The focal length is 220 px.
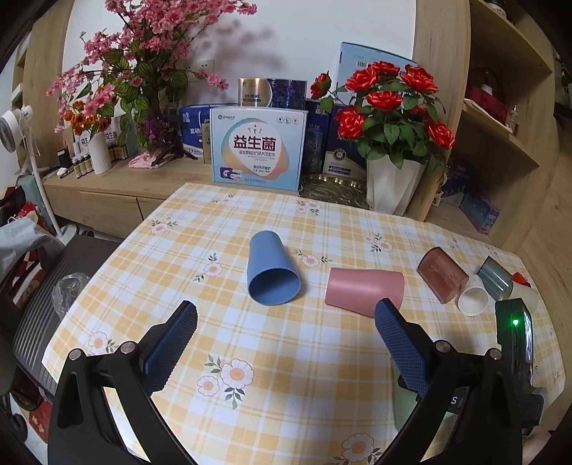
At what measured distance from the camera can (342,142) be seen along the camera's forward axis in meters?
0.700

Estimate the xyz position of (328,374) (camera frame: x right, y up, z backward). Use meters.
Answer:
(0.054, -0.168, -0.230)

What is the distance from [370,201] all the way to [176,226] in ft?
1.687

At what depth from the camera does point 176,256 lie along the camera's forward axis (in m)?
0.362

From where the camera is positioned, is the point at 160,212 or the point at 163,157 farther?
the point at 163,157

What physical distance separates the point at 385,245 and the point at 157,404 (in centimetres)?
49.1

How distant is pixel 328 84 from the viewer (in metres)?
0.447

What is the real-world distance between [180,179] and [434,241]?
2.637 ft

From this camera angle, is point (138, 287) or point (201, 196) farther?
point (201, 196)

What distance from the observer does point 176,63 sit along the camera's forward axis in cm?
65.0

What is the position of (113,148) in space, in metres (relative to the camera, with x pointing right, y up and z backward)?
(-0.895, 0.469, -0.821)

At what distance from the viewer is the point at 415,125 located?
0.360m

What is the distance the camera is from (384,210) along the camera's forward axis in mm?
569

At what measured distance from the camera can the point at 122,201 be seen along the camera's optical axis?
2.097ft

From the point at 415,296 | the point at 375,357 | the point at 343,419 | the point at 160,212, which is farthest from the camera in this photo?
the point at 160,212

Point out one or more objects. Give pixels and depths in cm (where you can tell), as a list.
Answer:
- blue cup [271, 273]
- checked tablecloth [286, 393]: 20.9 cm
- pink cup [363, 289]: 27.4 cm

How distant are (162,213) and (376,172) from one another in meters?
0.539

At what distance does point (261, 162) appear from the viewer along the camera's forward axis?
0.607 m
